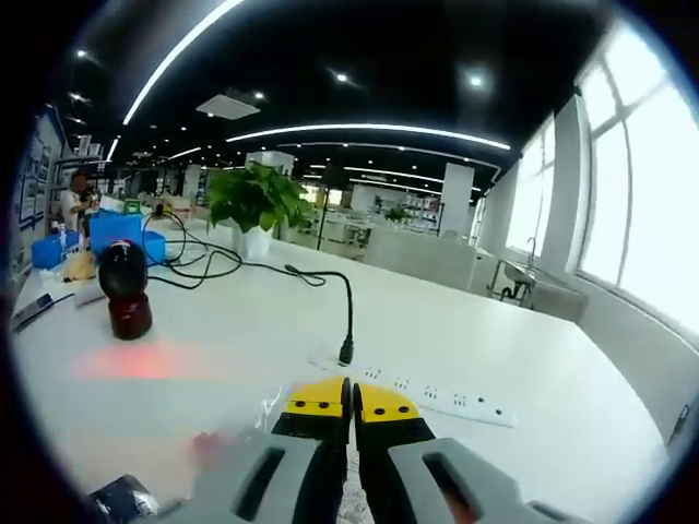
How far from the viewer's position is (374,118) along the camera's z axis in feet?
11.03

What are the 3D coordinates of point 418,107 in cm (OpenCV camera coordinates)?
(85.3, -241.7, 276.4)

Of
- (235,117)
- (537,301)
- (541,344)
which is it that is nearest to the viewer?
(541,344)

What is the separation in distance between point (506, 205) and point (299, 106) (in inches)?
164.56

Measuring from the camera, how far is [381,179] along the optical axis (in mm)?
4917

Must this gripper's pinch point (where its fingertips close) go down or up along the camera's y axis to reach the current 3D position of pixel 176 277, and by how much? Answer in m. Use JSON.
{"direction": "up", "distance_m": 0.034}

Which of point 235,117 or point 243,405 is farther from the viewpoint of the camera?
point 235,117

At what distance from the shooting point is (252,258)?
70.1cm

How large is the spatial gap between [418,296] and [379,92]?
3229 mm

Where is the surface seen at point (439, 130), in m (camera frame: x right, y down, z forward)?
(1.295, -2.310, 3.193)

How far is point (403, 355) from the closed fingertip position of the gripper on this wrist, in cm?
23.7

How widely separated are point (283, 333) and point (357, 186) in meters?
4.99

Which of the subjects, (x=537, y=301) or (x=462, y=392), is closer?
(x=462, y=392)

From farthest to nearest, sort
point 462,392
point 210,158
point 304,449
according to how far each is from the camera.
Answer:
point 210,158 → point 462,392 → point 304,449

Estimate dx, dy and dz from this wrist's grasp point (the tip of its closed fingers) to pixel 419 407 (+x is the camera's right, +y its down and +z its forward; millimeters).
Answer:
(59, 111, 108)

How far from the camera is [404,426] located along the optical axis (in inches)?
2.55

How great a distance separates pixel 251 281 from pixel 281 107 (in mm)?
4115

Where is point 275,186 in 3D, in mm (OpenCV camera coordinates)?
(-245, -237, 599)

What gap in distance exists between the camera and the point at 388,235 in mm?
959

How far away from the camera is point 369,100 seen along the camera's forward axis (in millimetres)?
2840

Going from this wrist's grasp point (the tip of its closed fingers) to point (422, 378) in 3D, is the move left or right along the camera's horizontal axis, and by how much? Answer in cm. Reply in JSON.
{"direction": "right", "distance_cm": 7.4}

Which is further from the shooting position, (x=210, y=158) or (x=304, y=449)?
(x=210, y=158)

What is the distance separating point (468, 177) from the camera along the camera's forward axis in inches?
174.73

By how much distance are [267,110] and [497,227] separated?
5.01 meters

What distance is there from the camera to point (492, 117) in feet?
7.88

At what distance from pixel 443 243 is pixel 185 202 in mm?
1279

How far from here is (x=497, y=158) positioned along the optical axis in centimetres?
367.1
